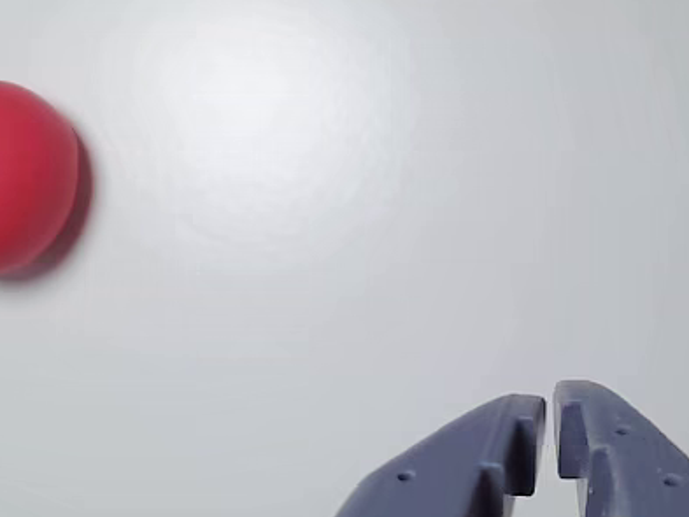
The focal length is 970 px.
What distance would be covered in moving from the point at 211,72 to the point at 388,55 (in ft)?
0.192

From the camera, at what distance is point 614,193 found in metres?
0.290

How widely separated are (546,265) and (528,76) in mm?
60

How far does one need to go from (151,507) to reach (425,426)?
96 millimetres

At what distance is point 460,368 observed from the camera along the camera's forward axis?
0.293m

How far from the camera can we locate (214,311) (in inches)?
11.91

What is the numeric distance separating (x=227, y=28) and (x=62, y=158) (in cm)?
7.2

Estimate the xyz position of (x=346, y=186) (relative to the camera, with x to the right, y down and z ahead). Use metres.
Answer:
(0.000, -0.022, 0.300)

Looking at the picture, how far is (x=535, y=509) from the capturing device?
288mm

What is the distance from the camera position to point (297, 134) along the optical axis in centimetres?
30.2

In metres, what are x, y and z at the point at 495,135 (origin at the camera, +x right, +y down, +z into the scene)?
(0.047, -0.038, 0.295)

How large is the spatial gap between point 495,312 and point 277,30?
0.374 ft

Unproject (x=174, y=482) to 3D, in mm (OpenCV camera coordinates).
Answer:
(-58, 73, 301)

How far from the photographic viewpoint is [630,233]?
289 millimetres

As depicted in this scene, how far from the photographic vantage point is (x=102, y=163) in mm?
310

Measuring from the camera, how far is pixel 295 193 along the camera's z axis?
30.1cm

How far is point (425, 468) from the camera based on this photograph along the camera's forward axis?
0.105 metres

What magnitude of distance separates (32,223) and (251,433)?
0.096m
